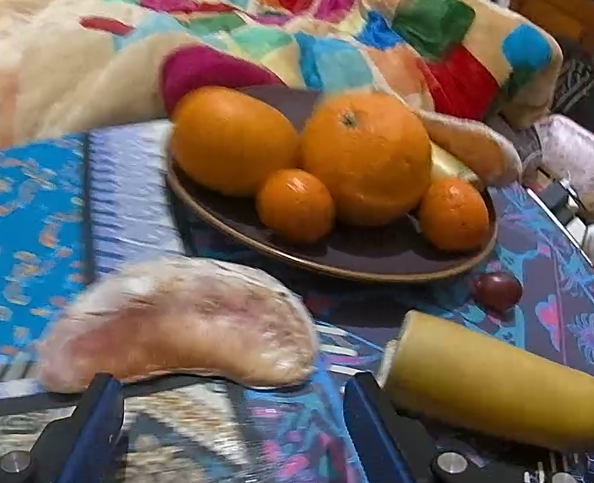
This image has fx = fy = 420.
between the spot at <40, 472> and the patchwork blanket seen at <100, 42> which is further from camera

the patchwork blanket seen at <100, 42>

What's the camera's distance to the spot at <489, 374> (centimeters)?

12.7 cm

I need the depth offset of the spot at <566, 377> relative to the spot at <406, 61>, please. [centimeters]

-46.1 cm

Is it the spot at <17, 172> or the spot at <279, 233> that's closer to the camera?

the spot at <279, 233>

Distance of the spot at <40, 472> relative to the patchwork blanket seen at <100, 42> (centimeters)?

51.2 cm

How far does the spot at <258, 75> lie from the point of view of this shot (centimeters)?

43.3 cm

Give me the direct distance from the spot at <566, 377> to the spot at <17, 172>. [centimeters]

29.7 cm

